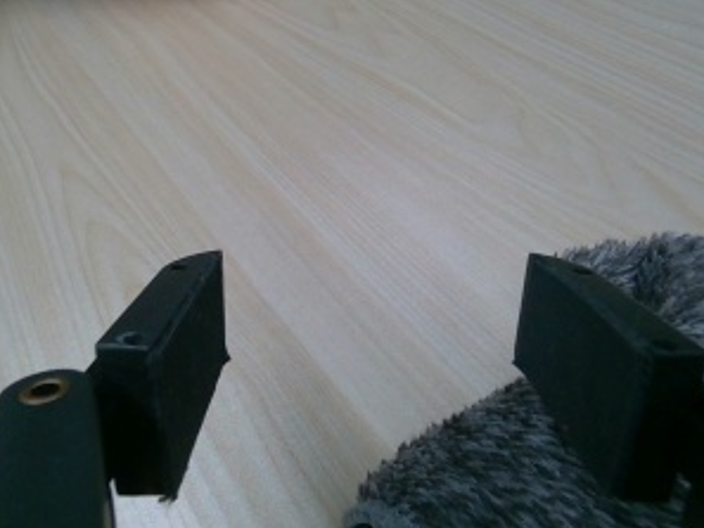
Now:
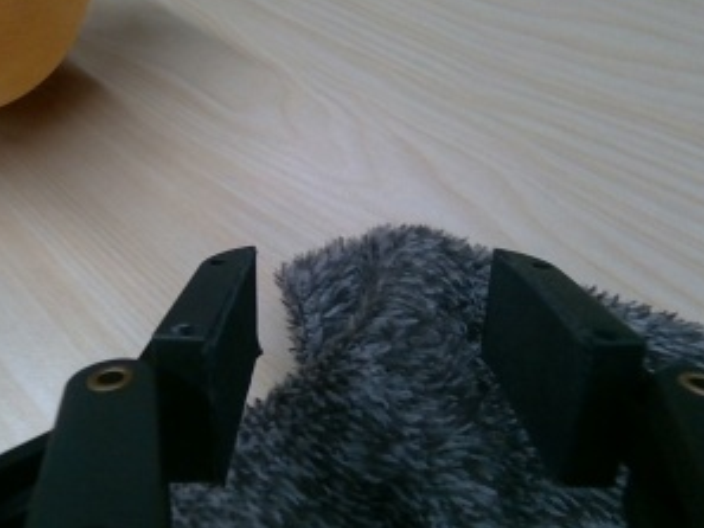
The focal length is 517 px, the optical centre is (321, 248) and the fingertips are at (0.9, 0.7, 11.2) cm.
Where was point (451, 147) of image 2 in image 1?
[698, 181]
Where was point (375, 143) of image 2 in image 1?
[616, 168]
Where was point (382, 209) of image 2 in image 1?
[629, 227]
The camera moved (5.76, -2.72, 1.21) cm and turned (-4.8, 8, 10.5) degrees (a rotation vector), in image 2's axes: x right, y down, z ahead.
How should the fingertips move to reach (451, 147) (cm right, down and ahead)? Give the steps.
Same point in image 1: (698, 181)
Lens distortion: small
Corrected for the turn = (698, 181) rotated by (4.8, -8, -10.5) degrees = (583, 87)
Shift in x = 583 - 451 = 132 px
Pixels from centre = 583 - 321 = 262 px
Depth = (focal length · move right - pixels from centre · move ahead) / shift = (517 · 5.76 - 262 · 1.21) / 132 = (2977.92 - 317.02) / 132 = 2660.9 / 132 = 20.2 cm
Right of the camera = (x - centre x) · depth / focal length = (451 - 321) · 20.2 / 517 = 5.1 cm
Down from the camera = (y - centre y) · depth / focal length = (147 - 248) · 20.2 / 517 = -3.9 cm
Offset = (right, down, depth) - fingertips = (5.1, -3.9, 20.2) - (0.9, 0.7, 11.2) = (4.2, -4.6, 9.0) cm
Would the fingertips close on that exact spot? no
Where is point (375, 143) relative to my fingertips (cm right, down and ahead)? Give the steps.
Same point in image 1: (616, 168)
Lens distortion: small
Corrected for the turn = (616, 168) rotated by (4.8, -8, -10.5) degrees = (510, 86)
Shift in x = 510 - 375 = 135 px
Pixels from centre = 510 - 321 = 189 px
Depth = (focal length · move right - pixels from centre · move ahead) / shift = (517 · 5.76 - 189 · 1.21) / 135 = (2977.92 - 228.69) / 135 = 2749.23 / 135 = 20.4 cm
Right of the camera = (x - centre x) · depth / focal length = (375 - 321) · 20.4 / 517 = 2.1 cm
Down from the camera = (y - centre y) · depth / focal length = (143 - 248) · 20.4 / 517 = -4.1 cm
Offset = (right, down, depth) - fingertips = (2.1, -4.1, 20.4) - (0.9, 0.7, 11.2) = (1.2, -4.8, 9.2) cm
Would the fingertips close on that exact spot? no
